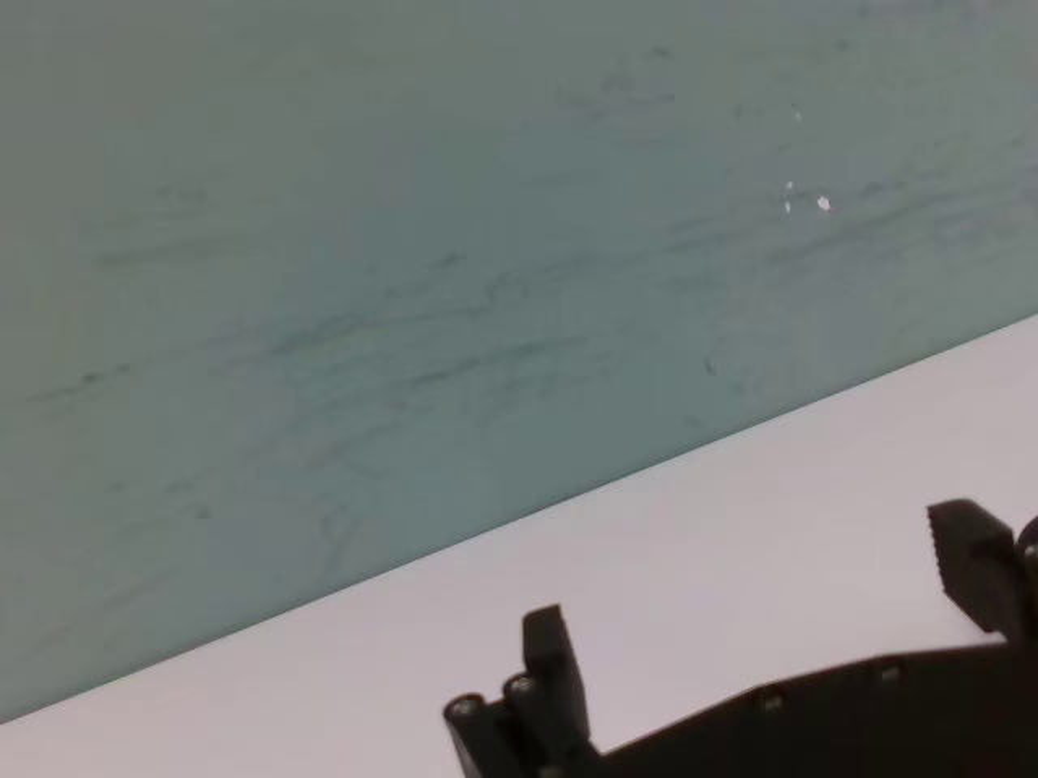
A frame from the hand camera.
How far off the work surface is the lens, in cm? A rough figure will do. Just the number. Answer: 22
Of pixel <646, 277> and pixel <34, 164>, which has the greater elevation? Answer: pixel <34, 164>
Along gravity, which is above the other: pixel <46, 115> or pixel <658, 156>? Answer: pixel <46, 115>
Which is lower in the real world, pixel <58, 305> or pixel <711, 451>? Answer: pixel <711, 451>
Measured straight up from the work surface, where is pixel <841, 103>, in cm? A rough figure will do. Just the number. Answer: 18
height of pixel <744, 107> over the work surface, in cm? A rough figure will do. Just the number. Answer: 20
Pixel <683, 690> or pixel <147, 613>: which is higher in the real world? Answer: pixel <147, 613>
